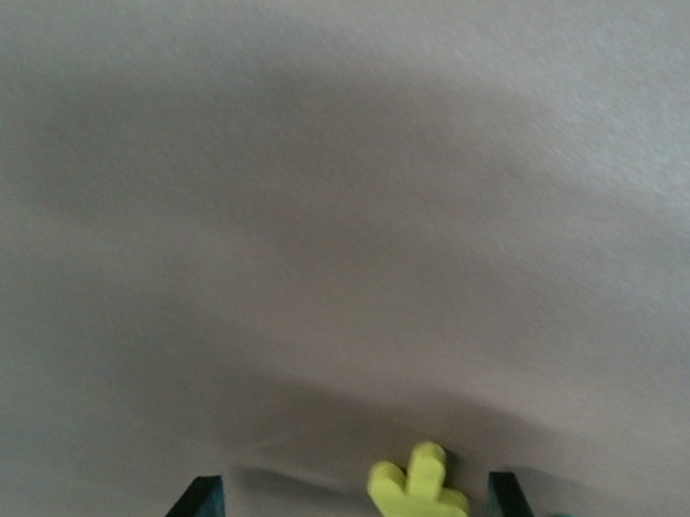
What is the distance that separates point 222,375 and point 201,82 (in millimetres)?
74

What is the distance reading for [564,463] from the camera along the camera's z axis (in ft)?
0.469

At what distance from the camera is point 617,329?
13.2cm

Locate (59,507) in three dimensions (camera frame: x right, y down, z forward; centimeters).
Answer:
(-8.4, 7.4, 16.7)

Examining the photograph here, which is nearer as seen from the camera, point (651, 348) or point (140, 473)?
point (651, 348)

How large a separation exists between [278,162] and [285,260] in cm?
2.4

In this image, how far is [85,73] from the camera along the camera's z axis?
0.136 m

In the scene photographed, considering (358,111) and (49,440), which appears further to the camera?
(49,440)

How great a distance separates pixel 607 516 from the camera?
145 mm

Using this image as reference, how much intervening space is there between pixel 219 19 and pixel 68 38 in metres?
0.036

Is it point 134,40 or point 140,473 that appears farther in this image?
point 140,473

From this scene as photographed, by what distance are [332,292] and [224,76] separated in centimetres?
5.6

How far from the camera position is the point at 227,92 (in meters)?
0.132

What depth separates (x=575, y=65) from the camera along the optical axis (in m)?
0.120

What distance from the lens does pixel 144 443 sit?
0.519 ft

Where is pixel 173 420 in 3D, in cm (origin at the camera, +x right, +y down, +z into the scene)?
(-4.7, 4.5, 15.5)

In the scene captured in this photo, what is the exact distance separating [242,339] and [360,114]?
0.211ft

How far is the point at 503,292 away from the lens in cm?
13.4

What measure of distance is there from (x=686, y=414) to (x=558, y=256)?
0.055 meters

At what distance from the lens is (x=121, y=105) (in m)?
0.137

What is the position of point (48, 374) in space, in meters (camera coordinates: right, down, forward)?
(-0.080, 0.032, 0.157)
